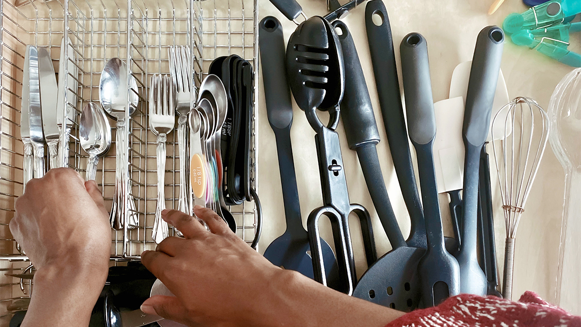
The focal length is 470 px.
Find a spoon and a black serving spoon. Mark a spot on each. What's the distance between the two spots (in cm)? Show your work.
Spoon: pixel (117, 111), depth ≈ 48.1 cm
Black serving spoon: pixel (282, 123), depth ≈ 49.4 cm
Difference in the image plane ≈ 16.9 cm
Depth difference = 49.4 − 48.1 = 1.3 cm
Distance = √(difference in the image plane² + depth difference²) = √(16.9² + 1.3²) = 16.9 cm
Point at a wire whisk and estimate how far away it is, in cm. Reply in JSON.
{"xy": [516, 165], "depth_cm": 51.4}
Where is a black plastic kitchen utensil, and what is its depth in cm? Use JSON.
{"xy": [326, 95], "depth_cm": 48.3}
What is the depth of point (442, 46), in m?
0.53
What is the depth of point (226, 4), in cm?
51.9
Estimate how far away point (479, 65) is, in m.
0.49
